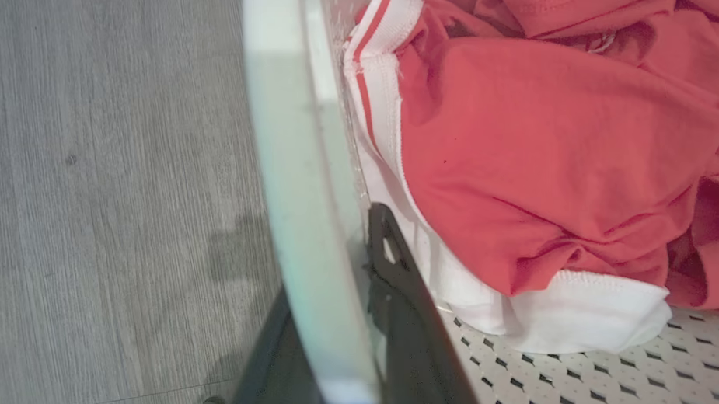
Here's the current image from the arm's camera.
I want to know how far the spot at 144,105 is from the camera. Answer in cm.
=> 36.4 centimeters.
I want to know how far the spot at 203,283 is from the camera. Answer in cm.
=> 37.3 centimeters.
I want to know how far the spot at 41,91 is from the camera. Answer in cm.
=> 35.9 centimeters.
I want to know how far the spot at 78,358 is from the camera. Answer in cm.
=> 36.9 centimeters.
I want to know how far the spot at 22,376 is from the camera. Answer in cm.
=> 36.7 centimeters.
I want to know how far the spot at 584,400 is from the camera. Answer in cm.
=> 15.3 centimeters.
